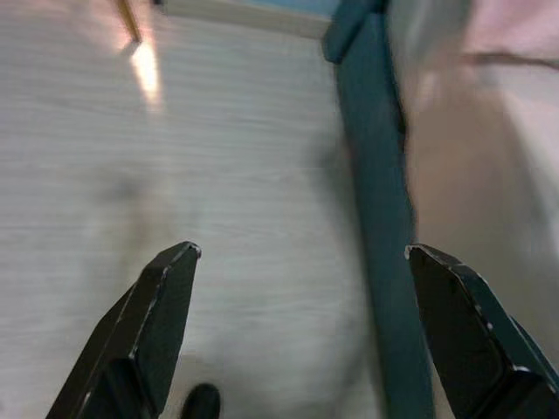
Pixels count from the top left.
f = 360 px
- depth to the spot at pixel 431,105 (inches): 23.5
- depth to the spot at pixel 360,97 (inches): 34.7
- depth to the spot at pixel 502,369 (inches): 2.6
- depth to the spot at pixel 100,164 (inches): 32.3
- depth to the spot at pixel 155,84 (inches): 36.4
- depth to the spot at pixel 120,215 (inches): 31.0
